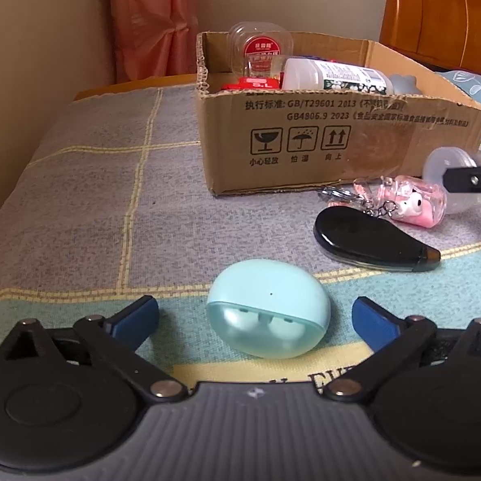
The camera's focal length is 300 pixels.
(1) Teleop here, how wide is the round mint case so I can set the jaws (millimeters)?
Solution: 58
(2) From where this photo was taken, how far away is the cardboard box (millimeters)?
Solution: 186
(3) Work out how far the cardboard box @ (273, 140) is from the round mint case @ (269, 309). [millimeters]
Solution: 106
